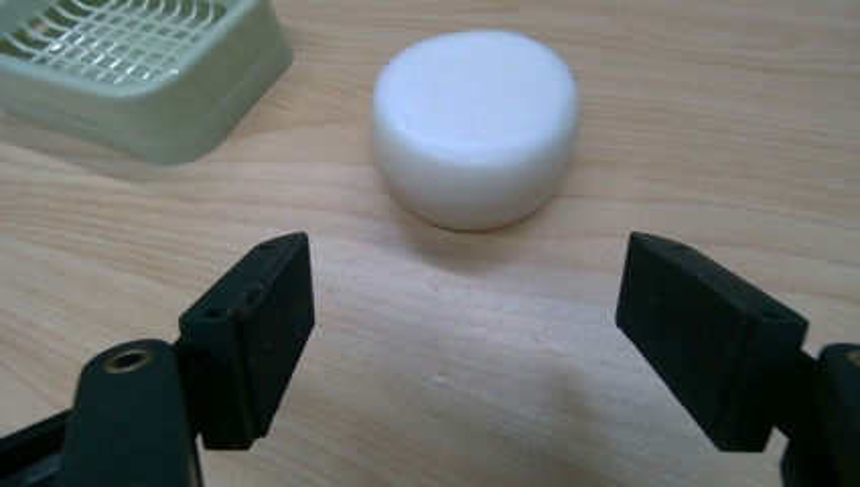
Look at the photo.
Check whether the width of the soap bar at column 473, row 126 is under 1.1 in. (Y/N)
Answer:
N
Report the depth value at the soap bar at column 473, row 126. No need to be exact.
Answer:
0.12 m
